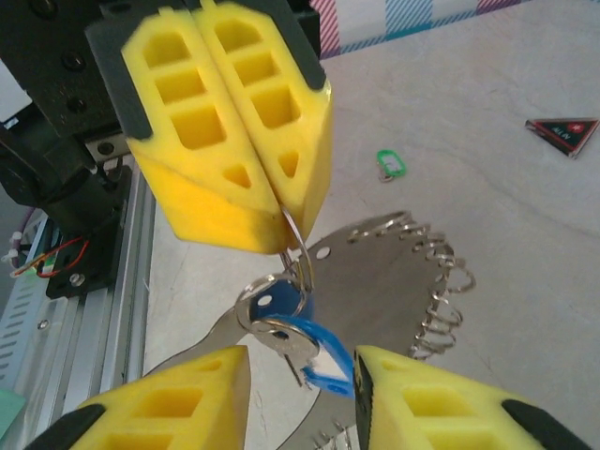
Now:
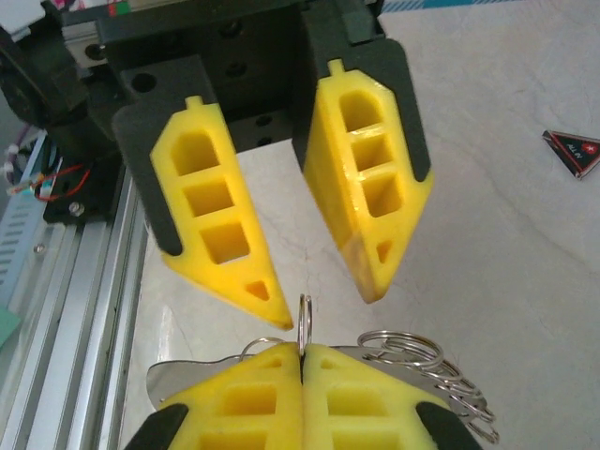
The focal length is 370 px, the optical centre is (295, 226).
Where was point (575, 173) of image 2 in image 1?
[568, 154]
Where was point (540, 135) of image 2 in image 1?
[523, 126]
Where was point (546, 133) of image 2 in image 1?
[528, 123]
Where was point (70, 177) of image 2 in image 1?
[70, 251]
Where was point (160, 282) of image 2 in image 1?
[164, 337]
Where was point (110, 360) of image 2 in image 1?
hidden
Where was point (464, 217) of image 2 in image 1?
[463, 216]
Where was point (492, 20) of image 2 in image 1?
[452, 37]
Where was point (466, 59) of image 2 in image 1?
[435, 74]
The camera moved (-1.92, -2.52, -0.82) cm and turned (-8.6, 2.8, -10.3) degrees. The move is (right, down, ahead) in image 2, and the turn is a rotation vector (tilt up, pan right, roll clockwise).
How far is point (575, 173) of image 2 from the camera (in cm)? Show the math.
In image 1: (568, 154)
Lens distortion: small
Corrected for the turn = (568, 154) rotated by (8.6, -2.8, 10.3) degrees = (562, 147)
Disparity in y = 147 - 173 = -26 px
Pixels from centre = 147 - 226 = -79 px
Depth = (focal length · move down - pixels from centre · move ahead) / disparity = (370 · (-2.52) - (-79) · (-0.82)) / (-26) = (-932.4 - 64.78) / (-26) = -997.18 / (-26) = 38.4 cm
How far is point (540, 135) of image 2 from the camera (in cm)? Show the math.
In image 1: (523, 126)
Lens distortion: small
Corrected for the turn = (523, 126) rotated by (8.6, -2.8, 10.3) degrees = (527, 110)
Disparity in y = 110 - 135 = -25 px
Pixels from centre = 110 - 226 = -116 px
Depth = (focal length · move down - pixels from centre · move ahead) / disparity = (370 · (-2.52) - (-116) · (-0.82)) / (-25) = (-932.4 - 95.12) / (-25) = -1027.52 / (-25) = 41.1 cm
